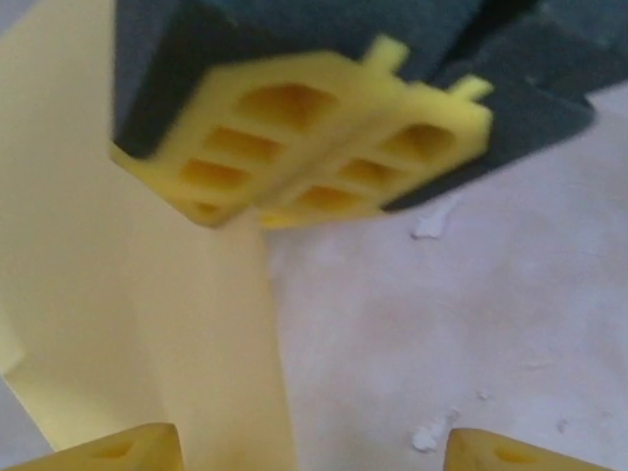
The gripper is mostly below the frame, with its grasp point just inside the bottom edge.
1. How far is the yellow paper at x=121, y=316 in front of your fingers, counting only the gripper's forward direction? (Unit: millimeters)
45
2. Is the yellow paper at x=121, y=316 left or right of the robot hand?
left
